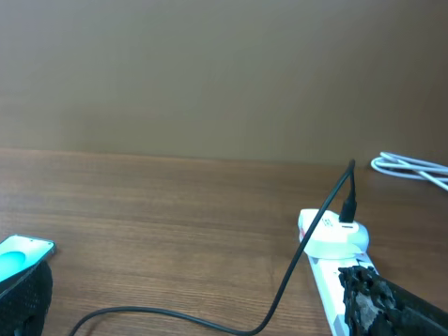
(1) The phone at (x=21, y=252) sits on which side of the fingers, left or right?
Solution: left
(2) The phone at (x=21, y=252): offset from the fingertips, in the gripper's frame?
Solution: left 214 mm, down 170 mm, forward 214 mm
